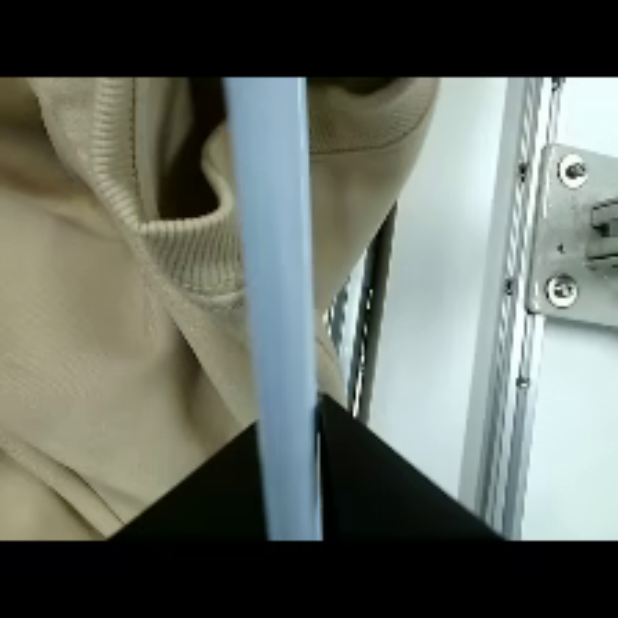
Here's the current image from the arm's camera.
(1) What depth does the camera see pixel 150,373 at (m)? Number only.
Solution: 0.302
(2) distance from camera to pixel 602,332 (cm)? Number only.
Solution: 39.5
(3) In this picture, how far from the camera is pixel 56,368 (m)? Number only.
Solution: 0.300
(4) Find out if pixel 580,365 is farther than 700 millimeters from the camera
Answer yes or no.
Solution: no
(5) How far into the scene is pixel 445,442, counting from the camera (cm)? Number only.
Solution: 36.9
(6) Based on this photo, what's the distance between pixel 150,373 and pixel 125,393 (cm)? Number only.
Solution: 1.4
